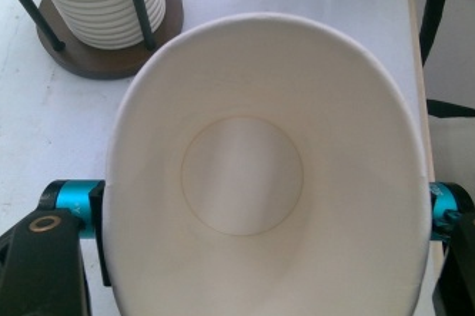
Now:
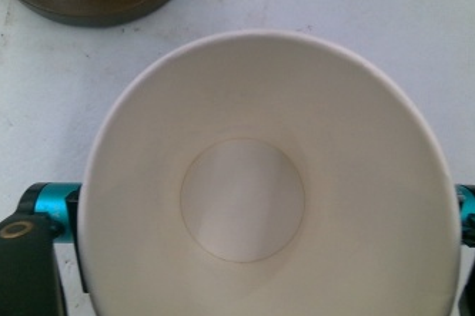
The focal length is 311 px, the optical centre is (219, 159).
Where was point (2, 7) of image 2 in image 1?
[49, 71]
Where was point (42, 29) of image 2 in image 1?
[74, 82]
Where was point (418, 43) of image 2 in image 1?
hidden
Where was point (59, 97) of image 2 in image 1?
[84, 123]
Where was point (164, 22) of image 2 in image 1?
hidden
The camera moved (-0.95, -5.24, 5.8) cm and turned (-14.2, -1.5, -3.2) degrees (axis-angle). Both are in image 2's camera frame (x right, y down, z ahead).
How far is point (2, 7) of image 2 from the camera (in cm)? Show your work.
In image 1: (49, 71)
Lens distortion: small
Corrected for the turn = (49, 71) rotated by (14.2, 1.5, 3.2) degrees = (49, -29)
Disparity in x = 49 − 2 = 47 px
Pixels from centre = 49 − 219 = -170 px
Depth = (focal length × move right − pixels from centre × move ahead) ÷ disparity = (311 × (-0.95) − (-170) × 5.8) ÷ 47 = (-295.45 − (-986)) ÷ 47 = 690.55 ÷ 47 = 14.7 cm
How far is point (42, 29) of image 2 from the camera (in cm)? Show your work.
In image 1: (74, 82)
Lens distortion: small
Corrected for the turn = (74, 82) rotated by (14.2, 1.5, 3.2) degrees = (77, -14)
Disparity in y = -14 − 29 = -43 px
Pixels from centre = -14 − 159 = -173 px
Depth = (focal length × move down − pixels from centre × move ahead) ÷ disparity = (311 × (-5.24) − (-173) × 5.8) ÷ (-43) = (-1629.64 − (-1003.4)) ÷ (-43) = -626.24 ÷ (-43) = 14.6 cm
